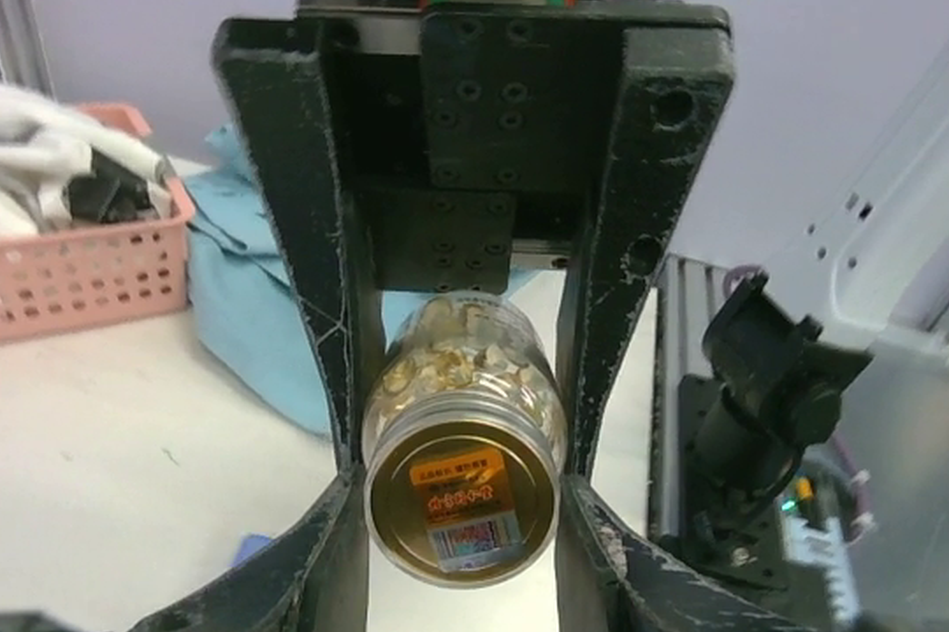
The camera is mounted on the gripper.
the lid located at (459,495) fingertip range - 0.015 m
